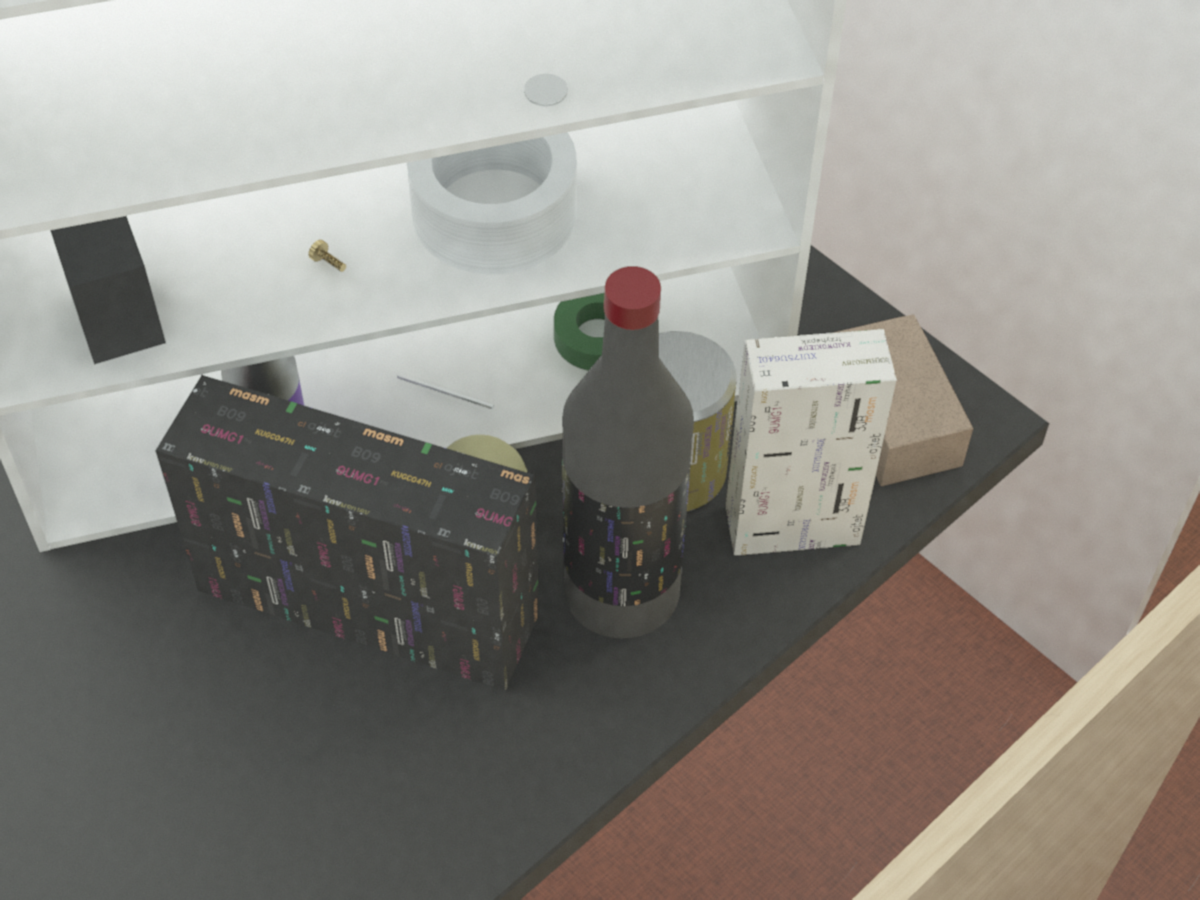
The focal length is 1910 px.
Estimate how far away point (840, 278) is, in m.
1.408
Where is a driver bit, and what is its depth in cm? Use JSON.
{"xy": [445, 391], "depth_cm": 133.0}
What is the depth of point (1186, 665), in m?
1.213
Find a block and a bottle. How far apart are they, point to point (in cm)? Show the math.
Block: at (109, 288), depth ≈ 111.4 cm
Bottle: at (626, 471), depth ≈ 107.6 cm
Offset in the image plane ≈ 31.9 cm
Depth offset = 111.4 - 107.6 = 3.8 cm
Straight-line distance = √(offset in the image plane² + depth offset²) = √(31.9² + 3.8²) = 32.1 cm
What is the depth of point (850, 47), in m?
1.786
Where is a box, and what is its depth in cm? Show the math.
Pixel: (355, 529)
Opposite edges: (160, 466), (537, 588)
Span in the image = √((537 - 160)² + (588 - 466)²) = 396 px
Real span ≈ 24.1 cm
Depth = focal length × real span / span in the image = 1910 × 24.1 / 396 = 116.2 cm
